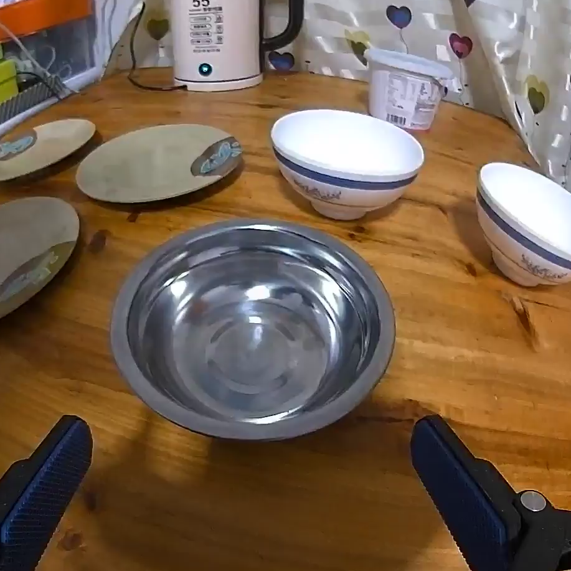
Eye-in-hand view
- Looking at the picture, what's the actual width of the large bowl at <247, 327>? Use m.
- 0.126 m
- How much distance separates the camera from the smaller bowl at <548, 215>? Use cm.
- 22.9 cm
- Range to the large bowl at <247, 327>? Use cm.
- 20.5 cm
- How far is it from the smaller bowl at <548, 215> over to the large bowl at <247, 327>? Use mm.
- 254 mm
